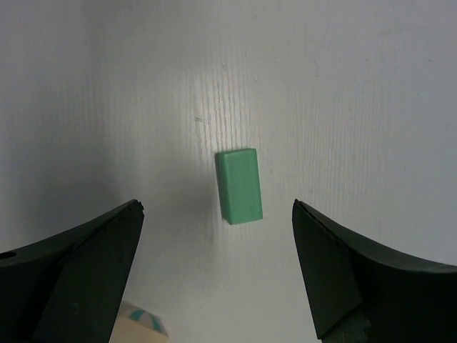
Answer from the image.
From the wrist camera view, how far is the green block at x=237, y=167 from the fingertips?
roughly 8.0 centimetres
